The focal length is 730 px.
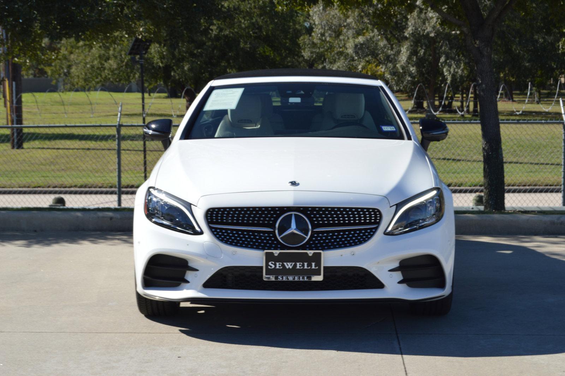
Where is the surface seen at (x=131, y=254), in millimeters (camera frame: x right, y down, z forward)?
(-1513, 664, 7297)

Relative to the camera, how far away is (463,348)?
4461 millimetres

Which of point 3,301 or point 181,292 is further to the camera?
point 3,301

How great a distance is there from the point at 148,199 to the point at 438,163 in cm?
1181

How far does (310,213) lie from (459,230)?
4262 mm

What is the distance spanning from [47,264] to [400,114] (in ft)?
11.8

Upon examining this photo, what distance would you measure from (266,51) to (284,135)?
30406 mm

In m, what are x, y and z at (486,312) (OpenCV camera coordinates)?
(1.47, 0.90, 5.26)

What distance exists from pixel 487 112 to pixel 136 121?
2746 cm

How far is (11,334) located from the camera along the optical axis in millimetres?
4805

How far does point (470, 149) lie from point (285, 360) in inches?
615

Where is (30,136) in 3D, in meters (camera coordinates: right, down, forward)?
(-8.32, -1.70, 24.05)

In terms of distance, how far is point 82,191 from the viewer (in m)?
12.4

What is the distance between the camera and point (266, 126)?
584 centimetres

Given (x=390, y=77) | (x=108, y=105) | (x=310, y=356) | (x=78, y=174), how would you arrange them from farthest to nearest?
(x=108, y=105) → (x=390, y=77) → (x=78, y=174) → (x=310, y=356)

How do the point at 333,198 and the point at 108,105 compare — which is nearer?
the point at 333,198

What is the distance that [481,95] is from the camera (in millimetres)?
8859

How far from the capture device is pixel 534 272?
649 centimetres

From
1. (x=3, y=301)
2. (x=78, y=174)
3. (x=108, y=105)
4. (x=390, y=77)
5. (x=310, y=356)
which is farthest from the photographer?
(x=108, y=105)

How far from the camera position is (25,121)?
3197cm

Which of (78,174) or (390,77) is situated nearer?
(78,174)

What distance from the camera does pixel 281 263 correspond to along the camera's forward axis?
4.41 m

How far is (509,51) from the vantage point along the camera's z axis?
127ft
